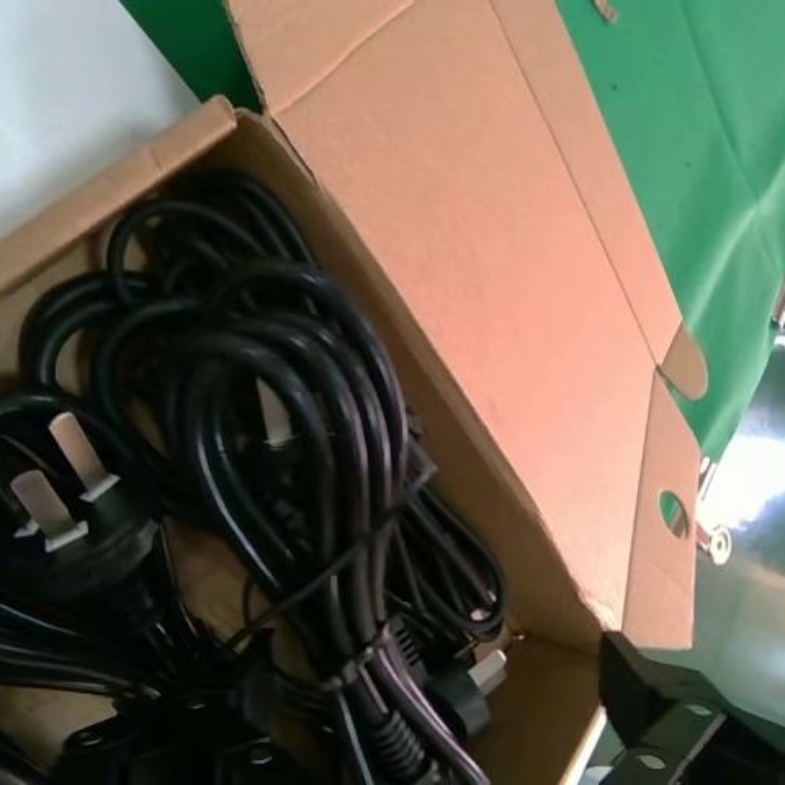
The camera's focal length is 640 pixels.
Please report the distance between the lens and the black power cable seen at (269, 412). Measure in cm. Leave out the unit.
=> 14.8
